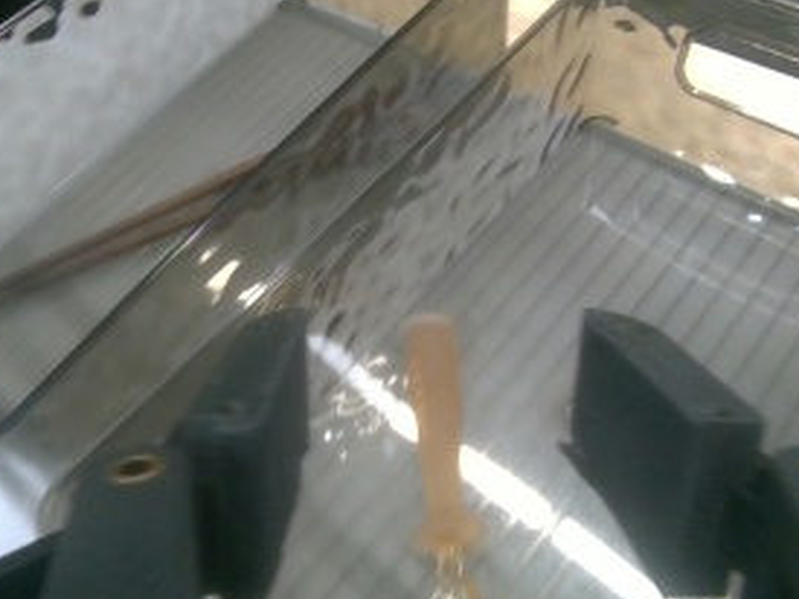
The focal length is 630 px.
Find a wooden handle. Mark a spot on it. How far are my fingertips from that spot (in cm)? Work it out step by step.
Where the fingertips would meet: at (435, 351), depth ≈ 11.2 cm
Wooden handle: at (451, 530), depth ≈ 20.7 cm
Ahead = object depth - fingertip depth = 20.7 - 11.2 = 9.5 cm
Right of the fingertips ≈ 1.3 cm
Down from the fingertips ≈ 6.4 cm
Total distance = √(ahead² + right² + down²) = √(9.5² + 1.3² + 6.4²) = 11.5 cm
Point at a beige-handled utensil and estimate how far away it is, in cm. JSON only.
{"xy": [431, 347], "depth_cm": 24.0}
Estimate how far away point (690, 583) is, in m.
0.076
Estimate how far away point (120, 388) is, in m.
0.188
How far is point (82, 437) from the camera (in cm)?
18.7
